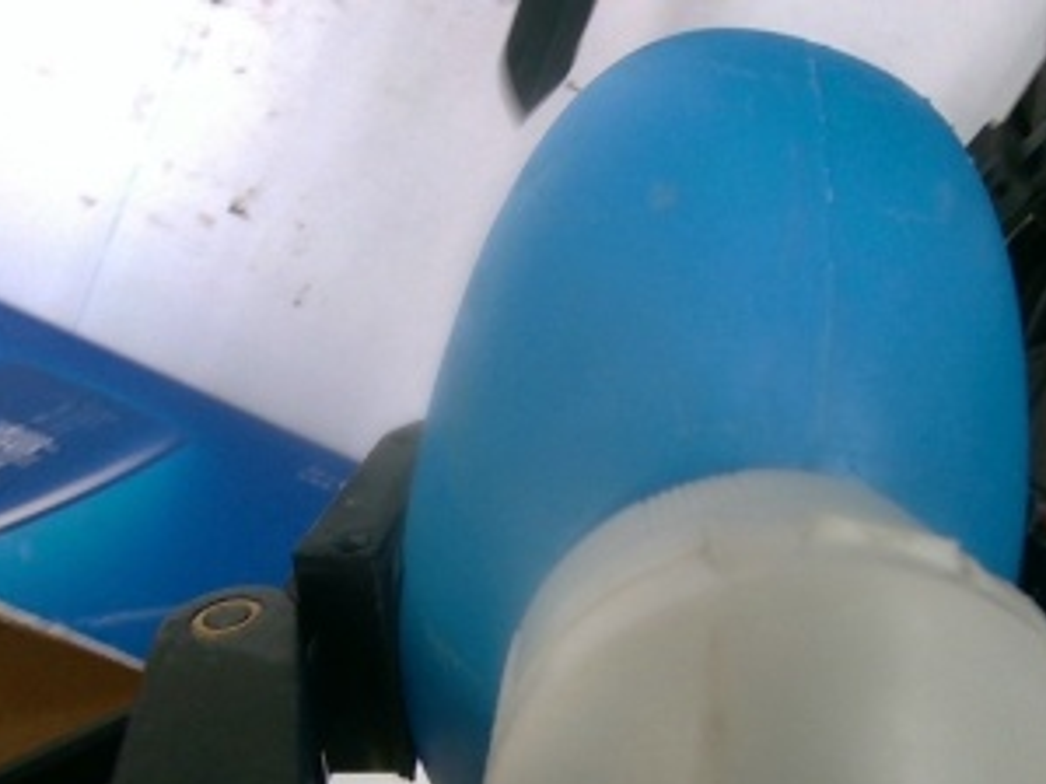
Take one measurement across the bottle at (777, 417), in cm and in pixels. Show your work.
Actual span ≈ 7.0 cm
Edge pixels: (425, 441), (1022, 401)
Span in pixels = √((1022 − 425)² + (441 − 401)²) = 598 px
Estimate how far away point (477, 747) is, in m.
0.09
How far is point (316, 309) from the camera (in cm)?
32.1
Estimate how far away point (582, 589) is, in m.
0.07
